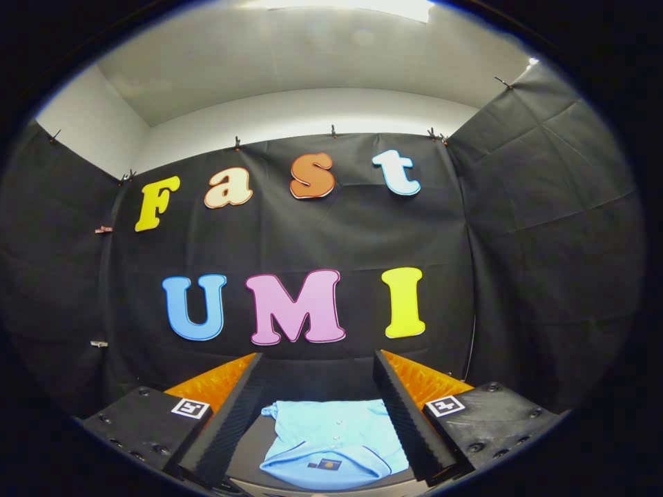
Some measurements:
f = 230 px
From where this photo was taken, how far away is the black cloth booth wall at (315, 235)? Give it in millimeters. A rough figure will do.
=> 872
How far away does the small square black-and-white marker tag at (190, 408) sit from the point where this was shot? Give it in millimeters. A rough figure will do.
=> 53
Compared with the spot at (296, 104), is the spot at (310, 244) closer to the camera? Return a boolean.
=> True
Report the depth value at the spot at (221, 360). Give it in millimeters. A rough figure will do.
=> 700
Give the depth of the spot at (229, 201) relative to the camera. Give it in millimeters. A rough figure will do.
=> 910
